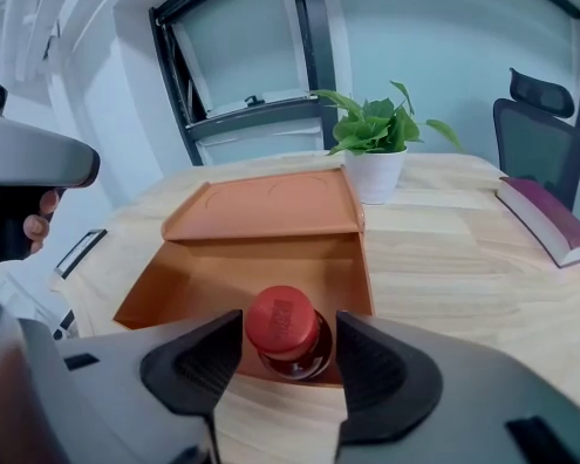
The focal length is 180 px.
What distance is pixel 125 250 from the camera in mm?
322

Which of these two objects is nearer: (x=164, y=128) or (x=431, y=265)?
(x=431, y=265)

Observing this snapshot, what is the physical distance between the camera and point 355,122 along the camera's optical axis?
0.227 meters

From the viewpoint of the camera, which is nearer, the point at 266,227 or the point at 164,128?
the point at 266,227

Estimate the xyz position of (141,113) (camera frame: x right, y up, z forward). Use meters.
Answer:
(-0.816, 0.648, 0.679)

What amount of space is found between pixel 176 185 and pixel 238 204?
54.1 centimetres

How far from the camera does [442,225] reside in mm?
230

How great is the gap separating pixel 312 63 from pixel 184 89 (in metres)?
0.836

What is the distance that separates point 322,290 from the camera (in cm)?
18.4

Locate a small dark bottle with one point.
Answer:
(288, 332)

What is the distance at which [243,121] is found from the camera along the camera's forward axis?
872mm

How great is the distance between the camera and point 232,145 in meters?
1.037

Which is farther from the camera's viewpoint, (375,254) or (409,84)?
(409,84)

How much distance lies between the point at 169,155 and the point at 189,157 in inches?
6.37

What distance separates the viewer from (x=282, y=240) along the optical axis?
196 millimetres

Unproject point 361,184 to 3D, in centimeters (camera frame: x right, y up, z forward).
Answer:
(11.9, 7.8, 27.7)

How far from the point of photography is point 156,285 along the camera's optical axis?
0.183 m

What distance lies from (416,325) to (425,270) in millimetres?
73
